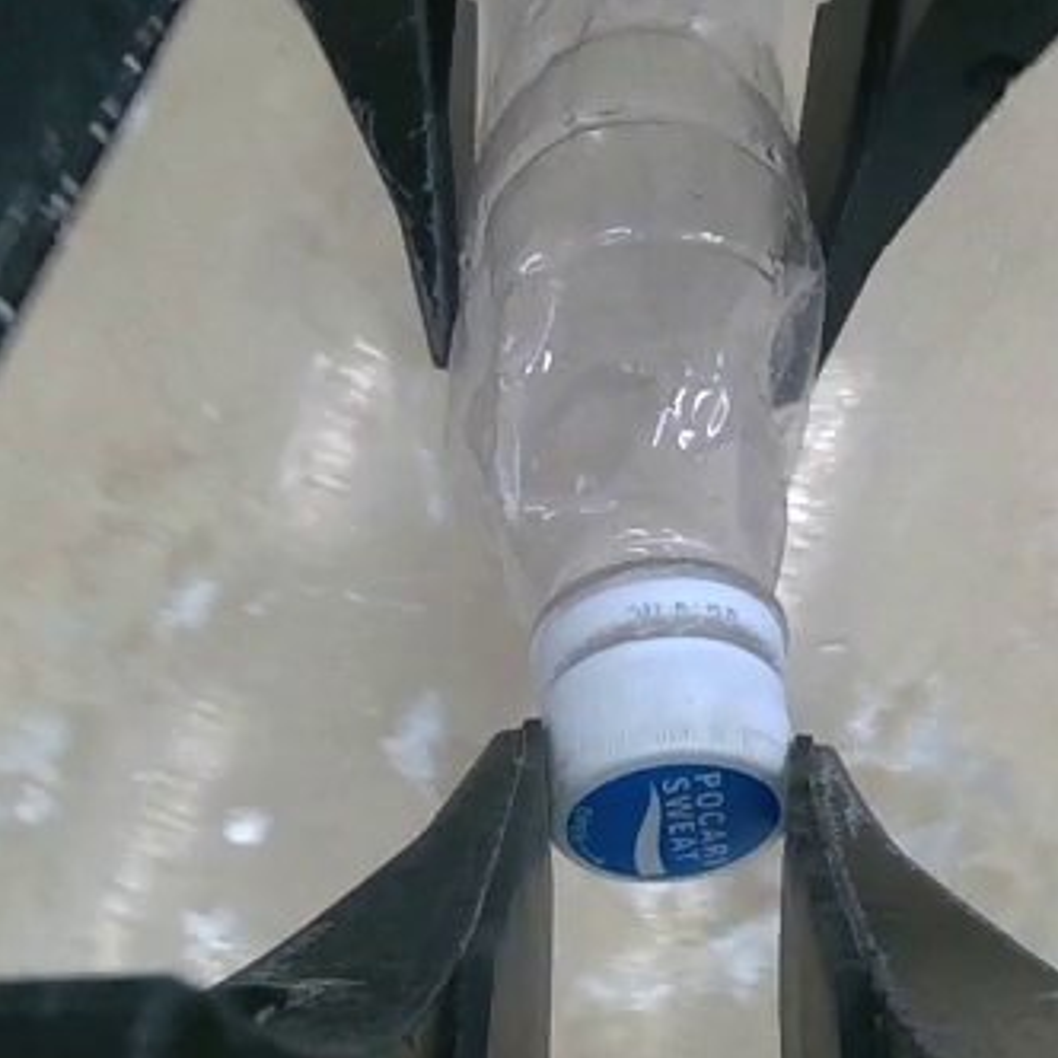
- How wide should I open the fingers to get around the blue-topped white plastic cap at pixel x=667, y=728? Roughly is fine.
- 26 mm
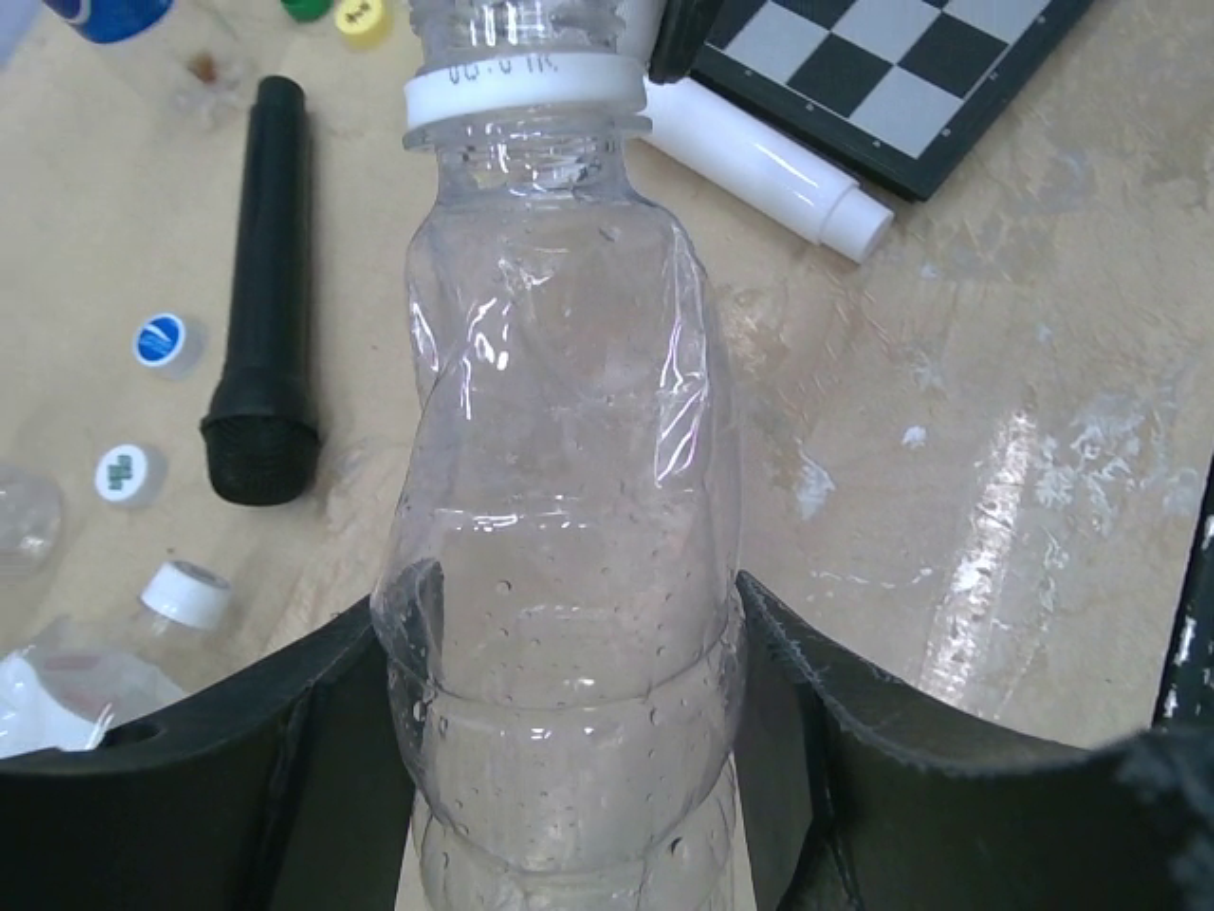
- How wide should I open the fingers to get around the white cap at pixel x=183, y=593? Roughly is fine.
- 29 mm
